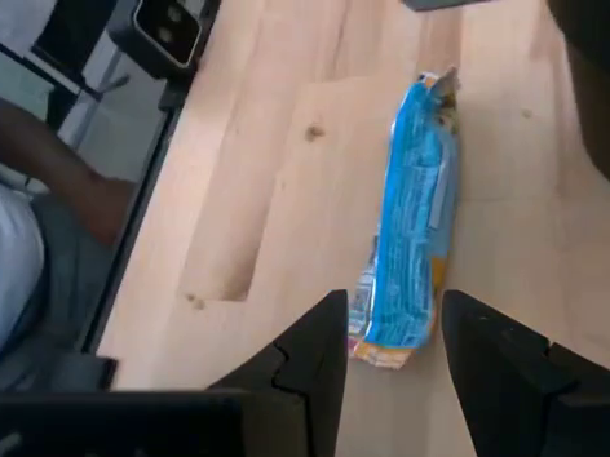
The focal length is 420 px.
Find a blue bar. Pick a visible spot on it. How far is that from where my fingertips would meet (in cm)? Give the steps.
Where the fingertips would meet: pixel (397, 305), depth ~ 10.9 cm
Blue bar: pixel (410, 216), depth ~ 16.2 cm
Forward = object depth - fingertip depth = 16.2 - 10.9 = 5.3 cm
Right of the fingertips ~ 1.0 cm
Down from the fingertips ~ -2.6 cm
Total distance = sqrt(forward**2 + right**2 + down**2) = sqrt(5.3**2 + 1.0**2 + (-2.6)**2) = 6.0 cm
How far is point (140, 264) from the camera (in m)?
0.243
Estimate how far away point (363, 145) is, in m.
0.214
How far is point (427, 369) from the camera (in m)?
0.161
